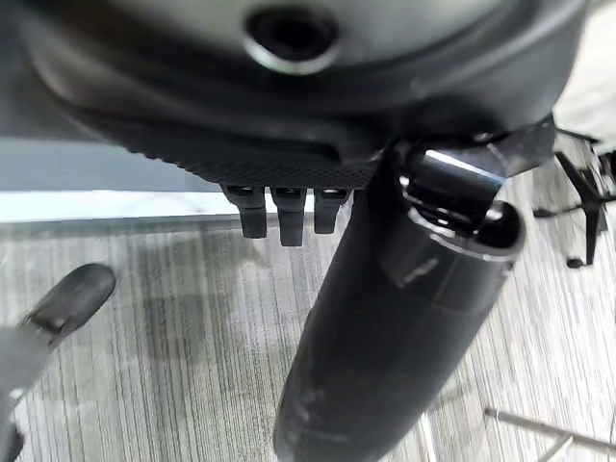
pixel [139, 344] distance from lens	51 centimetres
pixel [139, 42]/pixel [186, 437] closer to camera	Pixel [139, 42]
pixel [166, 395] distance from lens	52 centimetres
